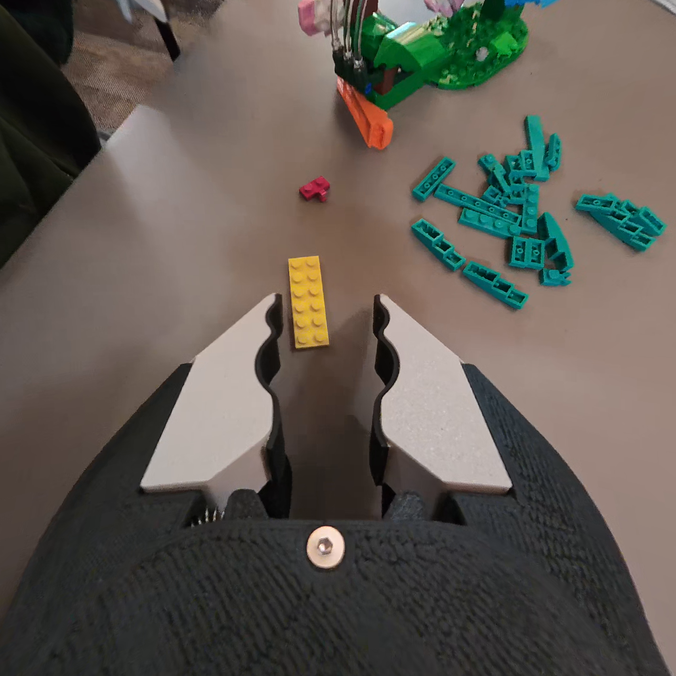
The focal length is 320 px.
how far the spot at pixel x=306, y=121 from the spot at pixel x=96, y=214
Report lengths in centimetres. Roughly is fine.
Answer:
Estimated: 14 cm.
Which has more distance from the camera: the spot at pixel x=45, y=634 or the spot at pixel x=23, y=298?
Answer:
The spot at pixel x=23, y=298 is farther.
How far into the scene is the spot at pixel x=400, y=451, counting from the camera? Report lengths in centimetres. Roughly is fine.
Answer:
It's 7 cm away.
Find the distance between the spot at pixel x=45, y=634 and the spot at pixel x=23, y=298. Report lengths in centimetres. Roughly is fine.
Answer:
roughly 17 cm
Report the depth value at the spot at pixel x=170, y=272. Report lengths in centimetres. Roughly is fine.
Answer:
About 16 cm.
